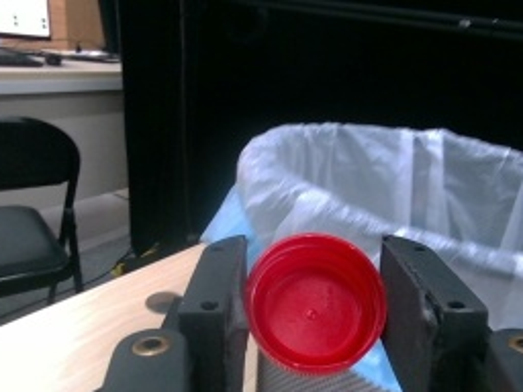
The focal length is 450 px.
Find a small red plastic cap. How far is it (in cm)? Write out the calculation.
Pixel: (315, 292)
Opposite edges: (315, 235), (315, 374)
Apparent size = 374 - 235 = 139 px
Real size ≈ 3.0 cm
Depth = focal length × real size / apparent size = 450 × 3.0 / 139 = 9.7 cm
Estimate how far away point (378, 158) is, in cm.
35.2
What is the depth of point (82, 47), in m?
2.018
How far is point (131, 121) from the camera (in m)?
1.448
